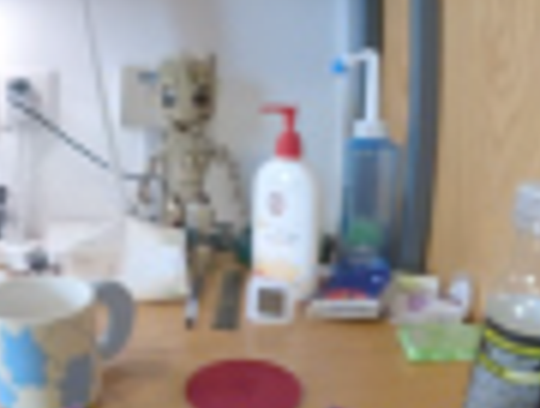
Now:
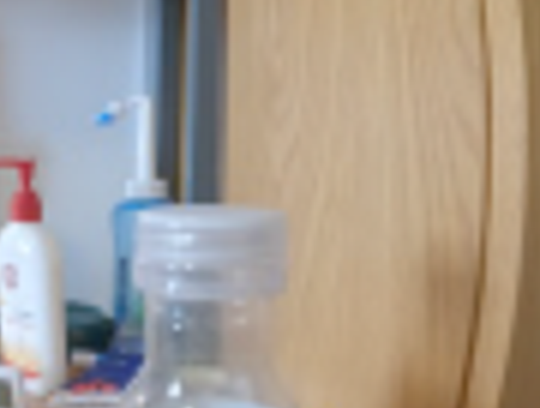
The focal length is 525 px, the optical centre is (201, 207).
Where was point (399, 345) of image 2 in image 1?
out of view
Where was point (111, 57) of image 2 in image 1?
[317, 7]
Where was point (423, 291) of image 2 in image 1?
out of view
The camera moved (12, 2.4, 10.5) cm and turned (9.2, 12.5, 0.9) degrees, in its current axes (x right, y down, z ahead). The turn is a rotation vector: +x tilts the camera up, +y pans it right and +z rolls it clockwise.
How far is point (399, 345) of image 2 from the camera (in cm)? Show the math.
Same point in image 1: out of view, so can't triangulate
Depth by eye ≈ 23.4 cm
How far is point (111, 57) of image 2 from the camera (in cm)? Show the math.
Same point in image 1: (317, 7)
Lens distortion: too large to triangulate
Depth by eye ≈ 65.5 cm
